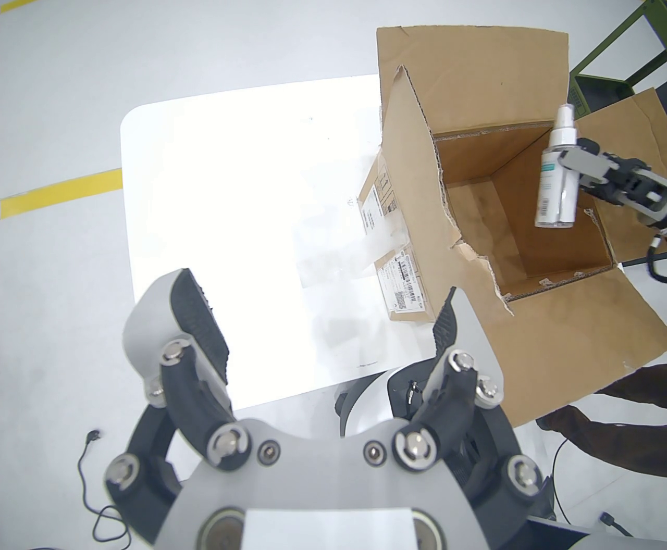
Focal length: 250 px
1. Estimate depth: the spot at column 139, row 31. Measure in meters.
1.156 meters.
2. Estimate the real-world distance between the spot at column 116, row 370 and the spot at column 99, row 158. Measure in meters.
0.919 meters.
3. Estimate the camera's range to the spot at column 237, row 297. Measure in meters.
0.427 meters.
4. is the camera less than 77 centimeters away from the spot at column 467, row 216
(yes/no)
Yes.
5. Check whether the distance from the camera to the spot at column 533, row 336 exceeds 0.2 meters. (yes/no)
Yes.
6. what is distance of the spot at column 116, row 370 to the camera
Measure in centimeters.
95.5 centimeters.
